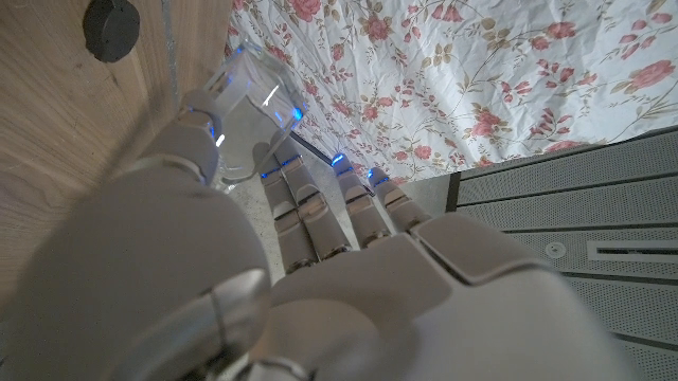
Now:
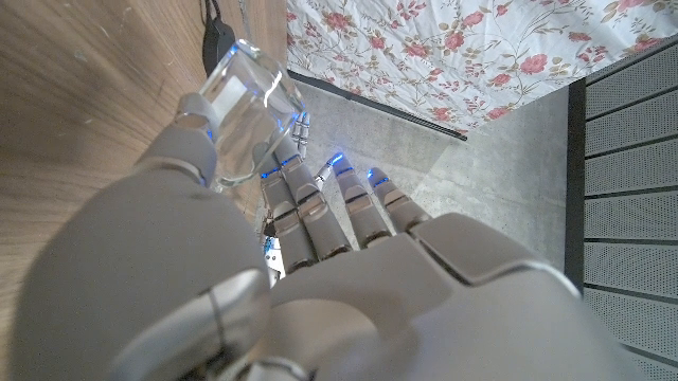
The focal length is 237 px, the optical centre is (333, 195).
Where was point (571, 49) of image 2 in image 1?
[446, 150]
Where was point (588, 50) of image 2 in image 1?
[455, 154]
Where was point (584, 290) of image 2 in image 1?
hidden
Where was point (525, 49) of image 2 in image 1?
[418, 138]
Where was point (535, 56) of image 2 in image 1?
[424, 146]
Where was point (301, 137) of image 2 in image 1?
hidden
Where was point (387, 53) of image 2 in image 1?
[318, 101]
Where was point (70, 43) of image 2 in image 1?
out of view
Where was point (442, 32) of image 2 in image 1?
[362, 102]
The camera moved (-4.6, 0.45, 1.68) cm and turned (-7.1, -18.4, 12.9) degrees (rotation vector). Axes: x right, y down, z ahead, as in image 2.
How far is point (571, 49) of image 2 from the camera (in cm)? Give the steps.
Same point in image 1: (446, 150)
Lens distortion: small, but non-square pixels can throw off triangulation
Estimated depth ≈ 58.4 cm
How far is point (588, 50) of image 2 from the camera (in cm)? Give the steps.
Same point in image 1: (455, 154)
Lens distortion: small, but non-square pixels can throw off triangulation
Estimated depth ≈ 57.4 cm
